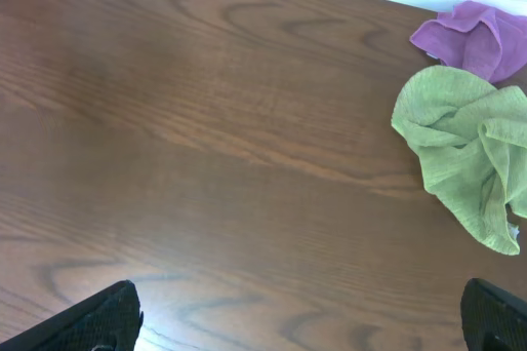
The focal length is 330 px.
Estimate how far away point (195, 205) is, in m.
0.475
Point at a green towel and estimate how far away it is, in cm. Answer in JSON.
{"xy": [497, 162], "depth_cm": 43.2}
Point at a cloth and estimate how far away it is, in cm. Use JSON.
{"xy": [479, 39], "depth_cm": 51.8}
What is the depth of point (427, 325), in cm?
44.5
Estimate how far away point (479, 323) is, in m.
0.083
